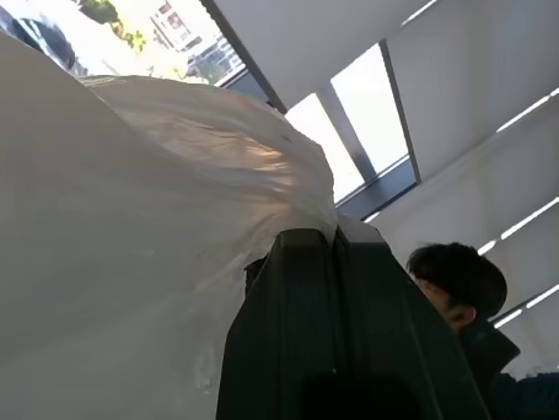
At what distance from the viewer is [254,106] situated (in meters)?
0.110

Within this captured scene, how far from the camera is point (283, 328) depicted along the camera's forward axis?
6.6 centimetres

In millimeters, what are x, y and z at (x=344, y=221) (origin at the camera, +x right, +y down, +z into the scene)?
(12, 2, 92)

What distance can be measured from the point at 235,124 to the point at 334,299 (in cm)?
5.1

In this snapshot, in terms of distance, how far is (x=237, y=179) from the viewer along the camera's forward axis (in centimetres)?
10.1

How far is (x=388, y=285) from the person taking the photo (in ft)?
0.237

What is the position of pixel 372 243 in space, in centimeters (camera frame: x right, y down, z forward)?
(1.6, 0.6, 8.2)

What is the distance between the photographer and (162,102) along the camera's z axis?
110 millimetres

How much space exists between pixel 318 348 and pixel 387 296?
1.3 centimetres

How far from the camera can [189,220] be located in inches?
4.20

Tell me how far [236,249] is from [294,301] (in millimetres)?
39

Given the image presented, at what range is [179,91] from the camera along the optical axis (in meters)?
0.122

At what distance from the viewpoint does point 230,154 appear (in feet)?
0.343

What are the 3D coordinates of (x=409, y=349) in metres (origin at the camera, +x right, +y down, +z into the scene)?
(0.017, 0.018, 0.063)

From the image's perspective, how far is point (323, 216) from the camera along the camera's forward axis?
9.2cm
